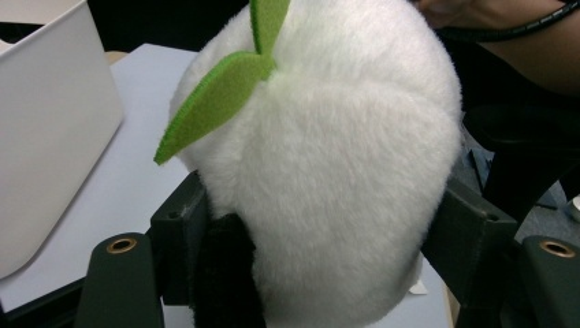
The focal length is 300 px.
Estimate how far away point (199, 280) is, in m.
0.074
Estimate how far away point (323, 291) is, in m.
0.077
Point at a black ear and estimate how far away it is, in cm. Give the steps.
Location: (226, 305)
Opposite edges: (194, 278), (250, 270)
Size in the image = sqrt((250 - 194)^2 + (278 - 270)^2) = 57 px
Actual size ≈ 1.4 cm
Distance from the camera = focal length * actual size / size in the image = 300 * 1.4 / 57 = 7.4 cm
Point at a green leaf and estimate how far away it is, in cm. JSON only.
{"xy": [216, 100], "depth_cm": 6.4}
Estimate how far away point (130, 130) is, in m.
0.376
